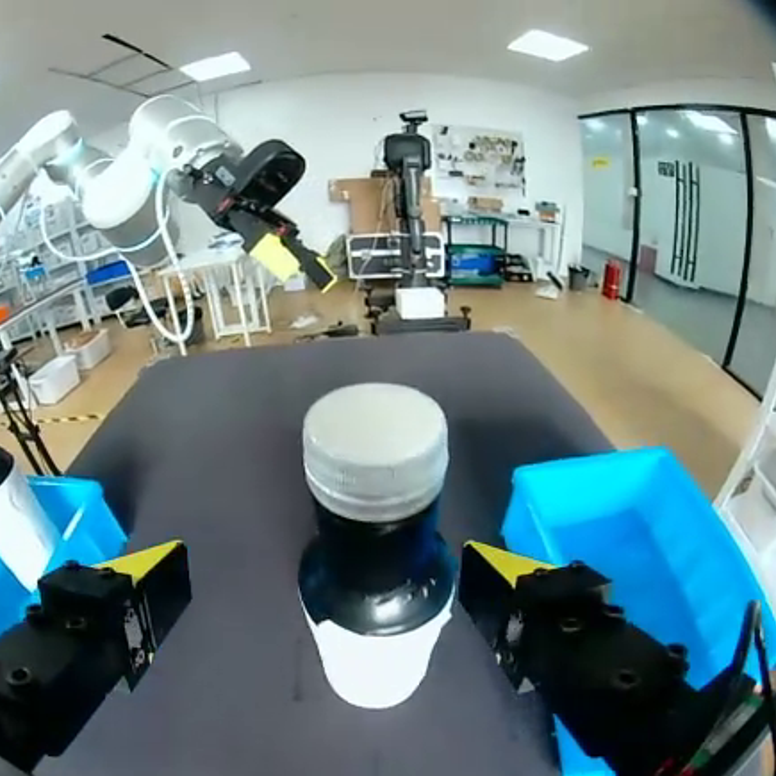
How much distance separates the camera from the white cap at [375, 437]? That's 96 mm.
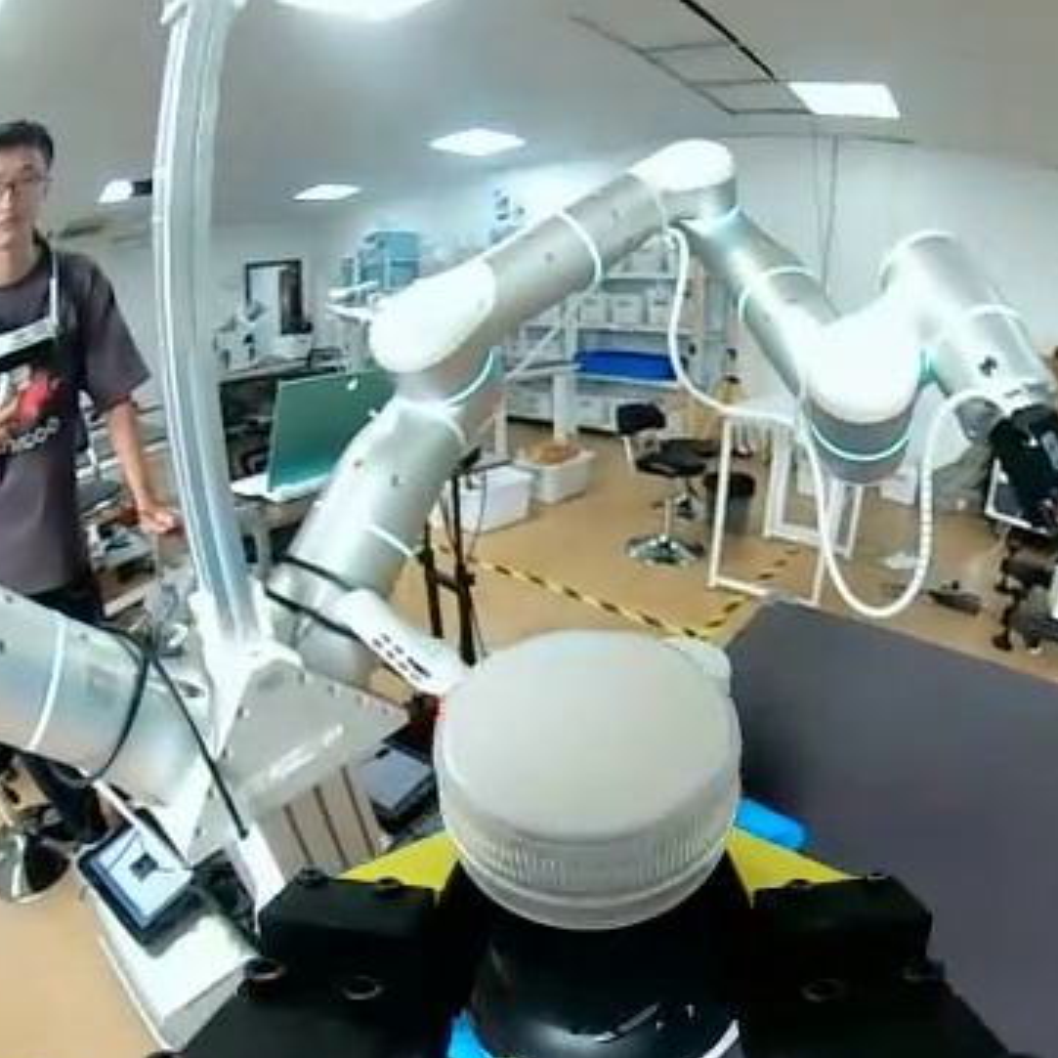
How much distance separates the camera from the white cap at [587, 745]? That's 78 mm.
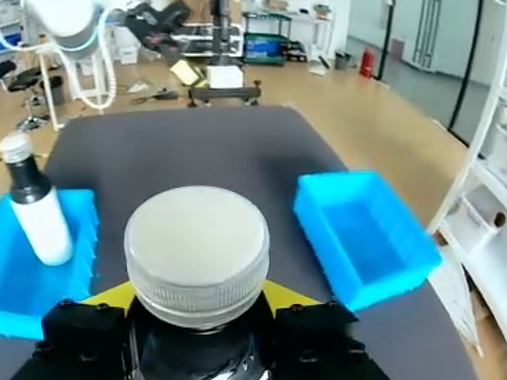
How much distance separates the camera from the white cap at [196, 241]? That's 78 mm.
